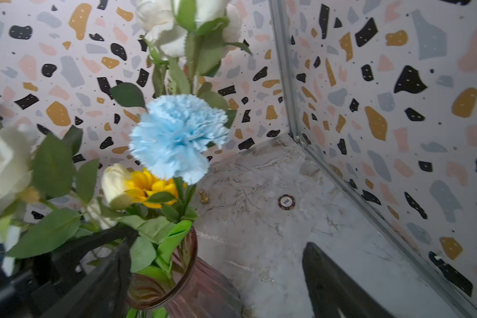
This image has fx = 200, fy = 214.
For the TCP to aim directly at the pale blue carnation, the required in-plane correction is 0.032 metres to the left and 0.030 metres up.
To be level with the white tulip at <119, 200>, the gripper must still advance 0.086 metres.
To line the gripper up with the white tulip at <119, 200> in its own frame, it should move 0.099 metres to the left and 0.048 metres down.
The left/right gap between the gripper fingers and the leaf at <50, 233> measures 0.147 metres to the left.
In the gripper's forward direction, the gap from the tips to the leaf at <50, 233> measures 0.057 metres.
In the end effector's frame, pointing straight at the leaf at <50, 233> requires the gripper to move down.
